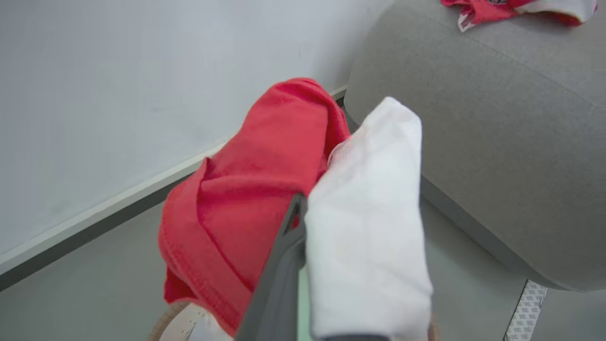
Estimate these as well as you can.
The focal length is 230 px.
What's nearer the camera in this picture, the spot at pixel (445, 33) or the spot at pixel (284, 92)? The spot at pixel (284, 92)
